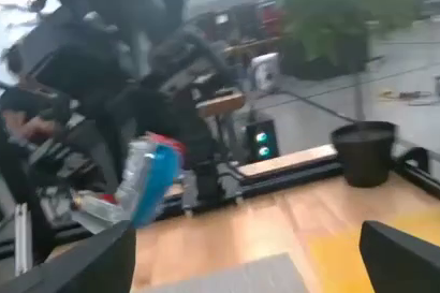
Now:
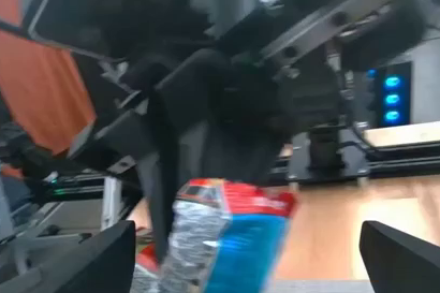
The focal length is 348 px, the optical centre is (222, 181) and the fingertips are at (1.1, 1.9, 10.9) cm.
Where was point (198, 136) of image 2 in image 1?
[131, 128]
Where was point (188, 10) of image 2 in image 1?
[118, 69]
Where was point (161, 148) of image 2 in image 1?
[107, 141]
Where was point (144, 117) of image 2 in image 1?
[95, 125]
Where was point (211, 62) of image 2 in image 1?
[138, 90]
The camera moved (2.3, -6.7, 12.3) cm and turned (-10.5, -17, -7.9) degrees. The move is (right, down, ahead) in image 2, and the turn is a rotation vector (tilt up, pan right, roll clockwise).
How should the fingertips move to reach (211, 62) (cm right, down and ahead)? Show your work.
In image 1: (138, 90)
Lens distortion: too large to triangulate
Depth ≈ 13.0 cm
Right of the camera = (x - centre x) × depth / focal length = (211 - 222) × 13.0 / 348 = -0.4 cm
Down from the camera = (y - centre y) × depth / focal length = (62 - 181) × 13.0 / 348 = -4.4 cm
Offset = (right, down, depth) - fingertips = (-0.4, -4.4, 13.0) - (1.1, 1.9, 10.9) = (-1.5, -6.3, 2.1) cm
Between the fingers? no
